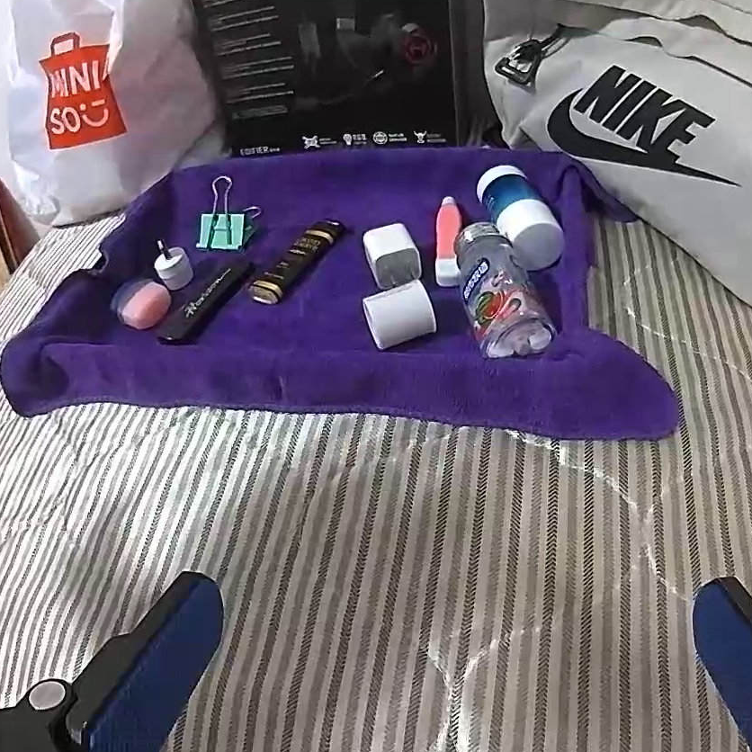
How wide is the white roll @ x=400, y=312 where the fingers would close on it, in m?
0.034 m

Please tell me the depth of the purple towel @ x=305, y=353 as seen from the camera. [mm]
249 mm

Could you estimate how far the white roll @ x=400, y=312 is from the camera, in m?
0.275 m

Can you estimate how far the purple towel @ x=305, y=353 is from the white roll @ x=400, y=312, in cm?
5.4 cm

